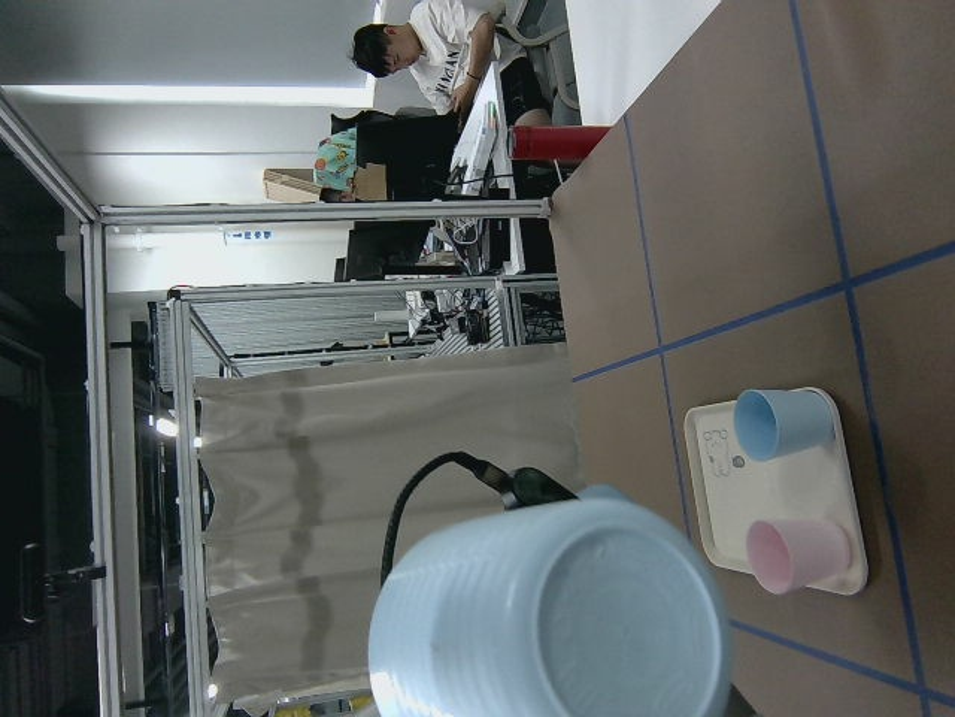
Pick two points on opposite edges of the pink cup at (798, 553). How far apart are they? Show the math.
Actual span ≈ 6.8 cm
Edges: (798, 520), (798, 587)
Apparent span = 587 - 520 = 67 px
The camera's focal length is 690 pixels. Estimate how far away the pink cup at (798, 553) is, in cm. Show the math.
Distance from the camera = focal length × actual span / apparent span = 690 × 6.8 / 67 = 70.0 cm
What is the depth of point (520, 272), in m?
2.15
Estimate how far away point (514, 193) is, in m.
2.16
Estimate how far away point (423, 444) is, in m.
1.97
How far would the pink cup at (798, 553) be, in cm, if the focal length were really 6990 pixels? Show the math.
Distance from the camera = focal length × actual span / apparent span = 6990 × 6.8 / 67 = 709.4 cm
